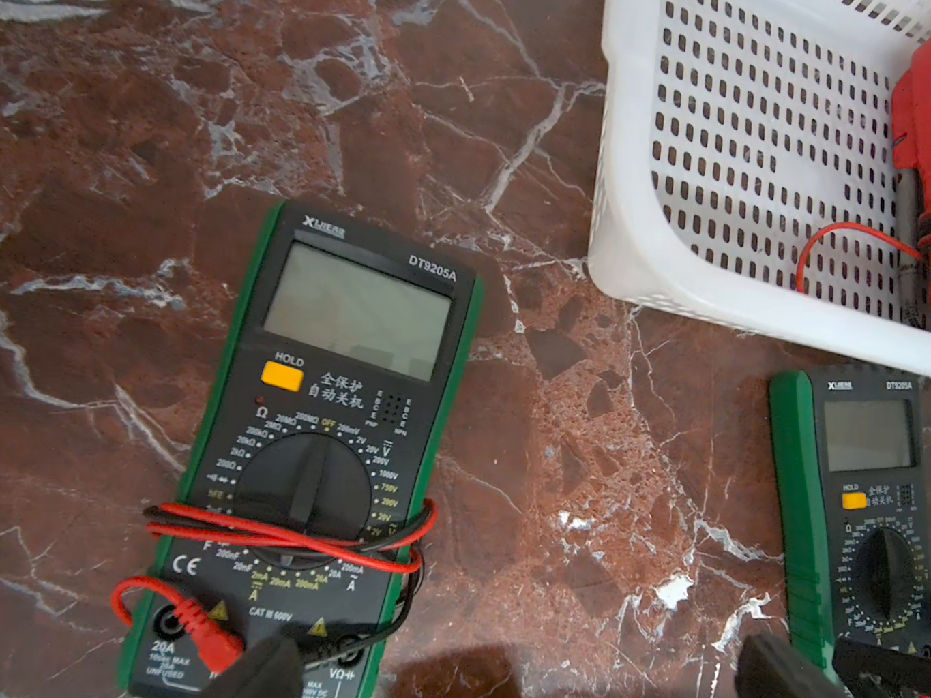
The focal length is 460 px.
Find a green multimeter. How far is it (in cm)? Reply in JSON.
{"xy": [845, 412], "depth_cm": 24.4}
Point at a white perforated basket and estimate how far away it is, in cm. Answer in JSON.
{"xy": [749, 83], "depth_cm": 26.5}
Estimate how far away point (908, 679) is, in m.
0.186
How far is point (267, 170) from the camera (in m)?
0.197
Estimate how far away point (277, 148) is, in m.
0.199
